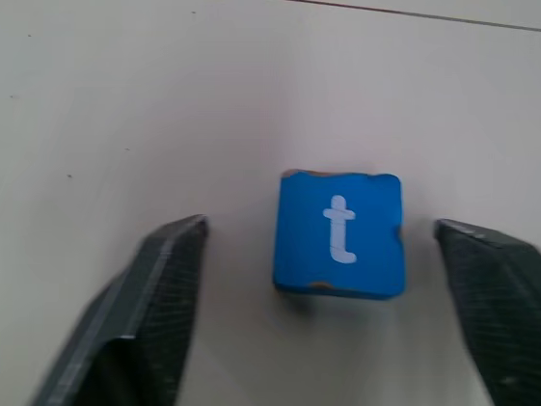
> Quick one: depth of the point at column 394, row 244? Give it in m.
0.094 m
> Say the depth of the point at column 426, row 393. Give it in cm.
9.1 cm
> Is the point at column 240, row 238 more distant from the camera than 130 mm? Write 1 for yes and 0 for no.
0
